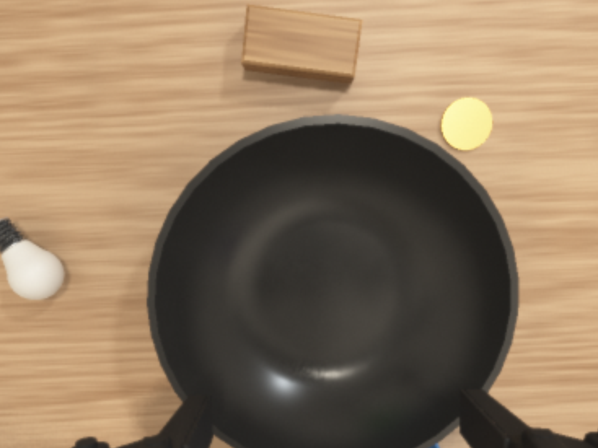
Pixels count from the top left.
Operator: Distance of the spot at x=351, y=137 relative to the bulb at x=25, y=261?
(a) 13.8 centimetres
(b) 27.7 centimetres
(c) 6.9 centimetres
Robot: (a) 13.8 centimetres
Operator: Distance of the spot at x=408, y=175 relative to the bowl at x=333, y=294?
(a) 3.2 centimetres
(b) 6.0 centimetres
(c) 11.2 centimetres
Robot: (b) 6.0 centimetres
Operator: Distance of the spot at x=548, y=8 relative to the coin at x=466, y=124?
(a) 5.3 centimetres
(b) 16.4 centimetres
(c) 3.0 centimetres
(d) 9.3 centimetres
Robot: (a) 5.3 centimetres
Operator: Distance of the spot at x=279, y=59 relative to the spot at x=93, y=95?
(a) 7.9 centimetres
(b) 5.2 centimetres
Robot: (a) 7.9 centimetres
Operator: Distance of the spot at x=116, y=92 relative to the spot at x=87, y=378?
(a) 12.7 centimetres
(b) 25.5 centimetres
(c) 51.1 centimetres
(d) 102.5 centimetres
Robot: (a) 12.7 centimetres
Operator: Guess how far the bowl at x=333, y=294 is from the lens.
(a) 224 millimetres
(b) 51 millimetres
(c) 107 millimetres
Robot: (a) 224 millimetres
